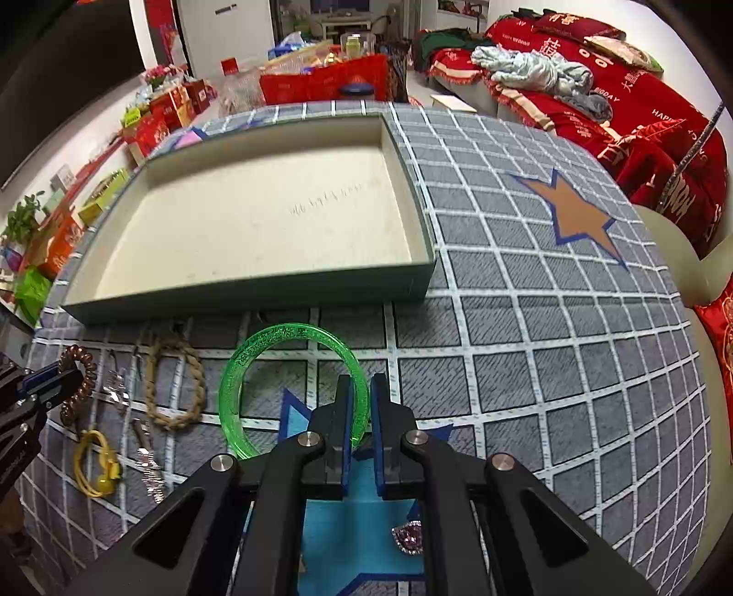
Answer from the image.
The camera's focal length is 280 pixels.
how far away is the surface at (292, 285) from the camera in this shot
About 0.143 meters.
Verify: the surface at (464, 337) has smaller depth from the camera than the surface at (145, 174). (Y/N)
Y
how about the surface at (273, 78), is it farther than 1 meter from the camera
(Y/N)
N
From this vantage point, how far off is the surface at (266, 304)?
The camera is 0.157 meters from the surface at (266, 304).
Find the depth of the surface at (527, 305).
0.165 meters or so.
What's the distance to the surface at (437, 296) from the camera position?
Maybe 0.168 meters.
